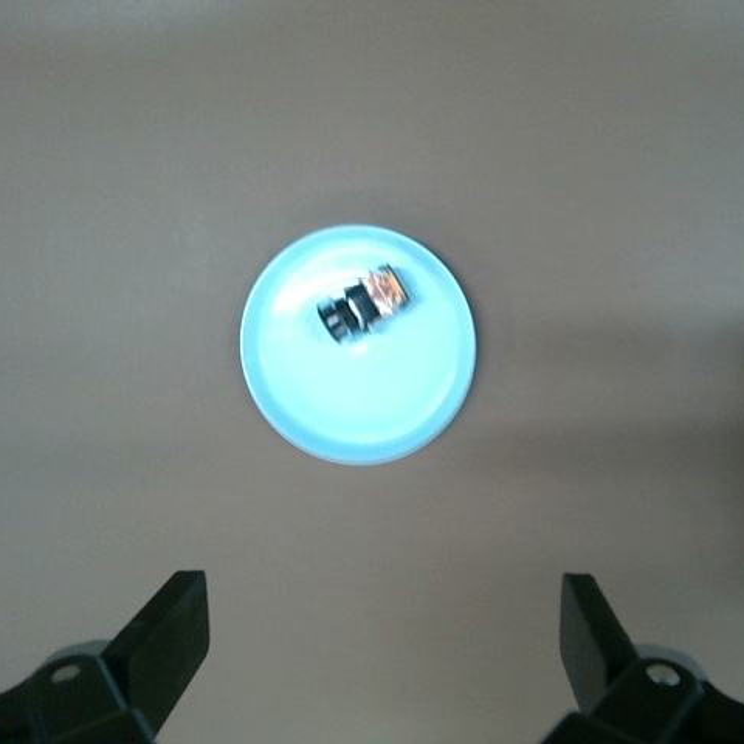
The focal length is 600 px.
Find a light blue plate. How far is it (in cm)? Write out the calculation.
Position in the image: (363, 402)
Edges: (358, 225), (358, 464)
Apparent size = 464 - 225 = 239 px
Actual size ≈ 18.8 cm
Depth = focal length × actual size / apparent size = 600 × 18.8 / 239 = 47.2 cm
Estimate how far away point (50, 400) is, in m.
0.502
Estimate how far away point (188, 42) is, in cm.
46.3
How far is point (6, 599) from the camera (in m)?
0.525
